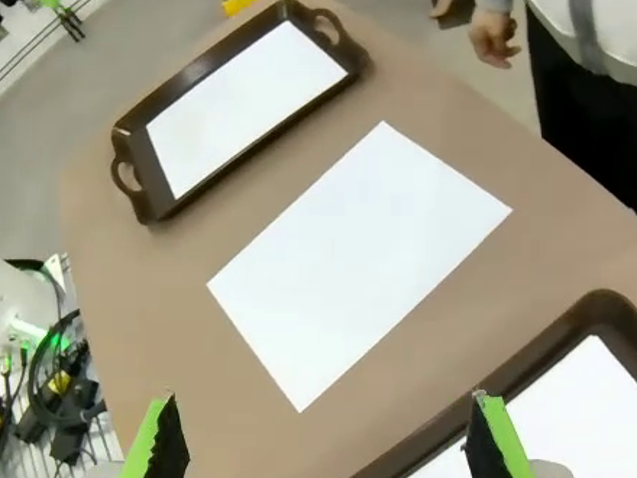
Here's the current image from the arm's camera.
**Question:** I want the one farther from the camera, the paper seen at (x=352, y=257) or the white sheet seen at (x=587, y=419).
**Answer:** The paper.

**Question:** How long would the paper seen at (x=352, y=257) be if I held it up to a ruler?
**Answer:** 29.5 centimetres.

